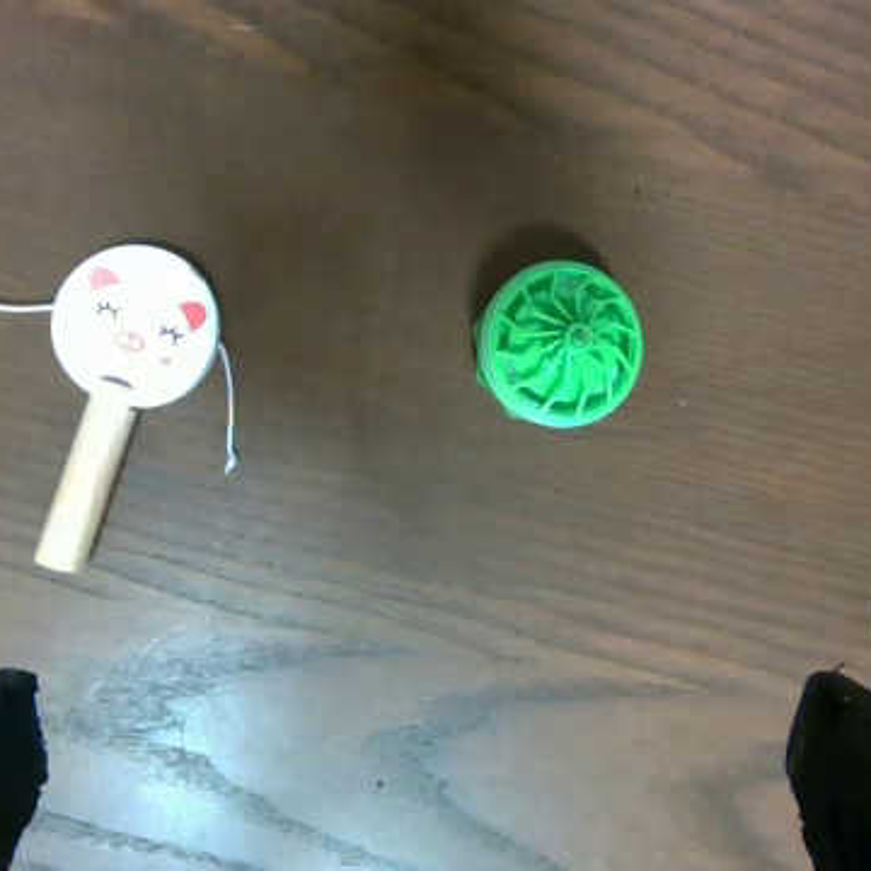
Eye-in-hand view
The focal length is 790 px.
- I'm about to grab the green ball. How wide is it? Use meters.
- Approx. 0.052 m
